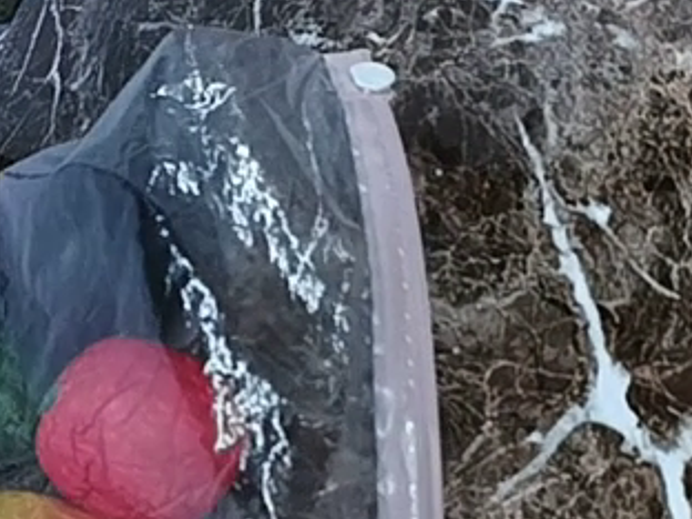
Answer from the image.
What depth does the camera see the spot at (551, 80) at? 25.3 centimetres
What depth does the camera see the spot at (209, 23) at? 37.7 centimetres
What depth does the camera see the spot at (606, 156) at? 23.1 centimetres
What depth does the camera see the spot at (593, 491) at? 19.4 centimetres
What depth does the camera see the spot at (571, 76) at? 25.0 centimetres
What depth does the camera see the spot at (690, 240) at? 20.6 centimetres
